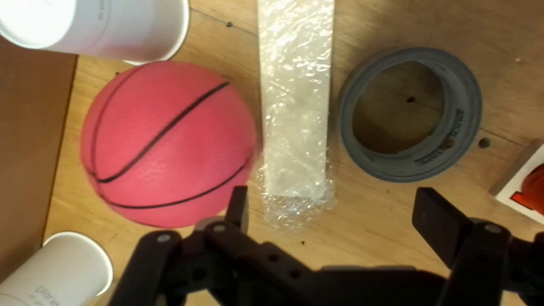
Estimate how far from the lens the plastic-wrapped plank at column 295, row 102 is. (in inches) Just the number. 9.8
Say which is more distant from the camera: point column 397, row 38 or point column 394, row 244. point column 394, row 244
I'd like the distance from the camera to point column 134, row 289. (in inches) Just the number. 3.3
